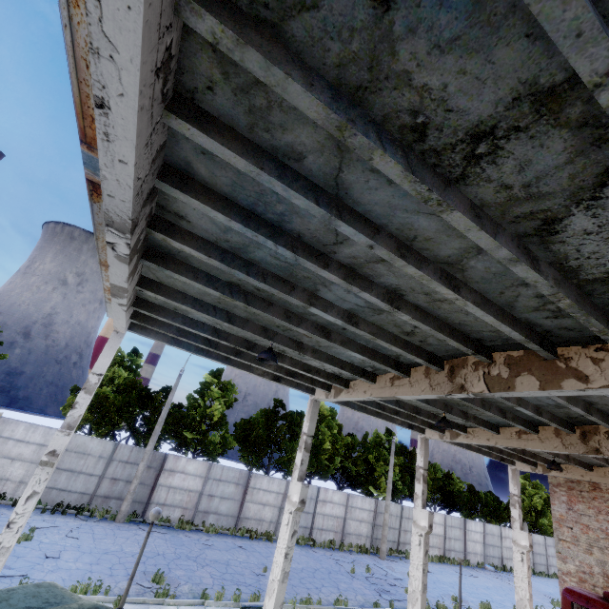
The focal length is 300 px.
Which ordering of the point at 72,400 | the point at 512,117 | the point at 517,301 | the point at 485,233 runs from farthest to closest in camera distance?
the point at 72,400
the point at 517,301
the point at 485,233
the point at 512,117

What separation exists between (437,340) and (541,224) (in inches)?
146

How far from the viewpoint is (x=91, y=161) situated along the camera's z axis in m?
3.37

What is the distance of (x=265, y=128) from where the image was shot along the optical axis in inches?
117

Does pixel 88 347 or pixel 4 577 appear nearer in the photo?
pixel 4 577

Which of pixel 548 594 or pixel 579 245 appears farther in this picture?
pixel 548 594

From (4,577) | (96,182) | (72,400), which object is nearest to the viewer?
(96,182)

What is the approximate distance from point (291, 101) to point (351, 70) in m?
0.50

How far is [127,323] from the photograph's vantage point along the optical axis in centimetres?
841

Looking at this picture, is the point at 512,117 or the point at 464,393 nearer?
the point at 512,117

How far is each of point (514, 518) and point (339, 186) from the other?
19.9m

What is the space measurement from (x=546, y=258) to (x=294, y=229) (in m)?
3.12

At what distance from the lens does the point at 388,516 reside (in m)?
24.6

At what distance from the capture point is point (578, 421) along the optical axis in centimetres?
909

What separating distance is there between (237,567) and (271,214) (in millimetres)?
18387

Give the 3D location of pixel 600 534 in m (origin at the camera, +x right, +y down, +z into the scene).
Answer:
(12.90, 10.00, 13.25)

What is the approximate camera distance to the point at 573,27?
1582mm

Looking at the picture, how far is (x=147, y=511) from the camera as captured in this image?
18.6m

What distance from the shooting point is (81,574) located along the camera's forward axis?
1118cm

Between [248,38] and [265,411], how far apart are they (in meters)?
24.7

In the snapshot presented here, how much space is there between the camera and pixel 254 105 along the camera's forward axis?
278 centimetres

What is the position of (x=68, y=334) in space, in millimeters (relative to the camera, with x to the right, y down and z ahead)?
(-57138, 7272, 73875)

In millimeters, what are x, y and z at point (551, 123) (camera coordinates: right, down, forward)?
(1837, -1349, 2266)
